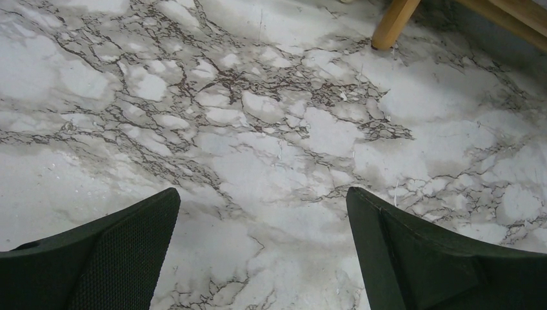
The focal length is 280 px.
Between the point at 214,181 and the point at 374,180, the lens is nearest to the point at 214,181.
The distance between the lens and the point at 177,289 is 20.3 centimetres.
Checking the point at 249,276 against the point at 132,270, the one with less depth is the point at 132,270.
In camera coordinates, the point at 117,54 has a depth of 21.1 centimetres.
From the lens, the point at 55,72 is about 19.6 centimetres away.
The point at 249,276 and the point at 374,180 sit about 14.6 centimetres from each other.
